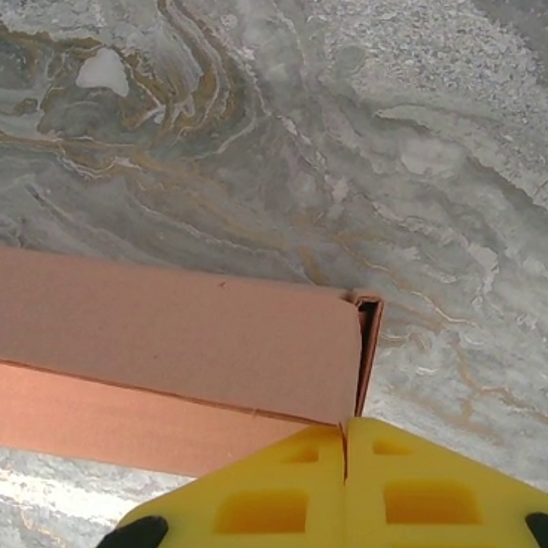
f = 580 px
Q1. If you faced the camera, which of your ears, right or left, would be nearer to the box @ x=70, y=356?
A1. Right.

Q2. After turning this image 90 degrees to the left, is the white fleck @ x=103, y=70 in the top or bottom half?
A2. Bottom.

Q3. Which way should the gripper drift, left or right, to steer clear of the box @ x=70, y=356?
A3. Right.

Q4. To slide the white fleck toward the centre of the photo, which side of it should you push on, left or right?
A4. Left.

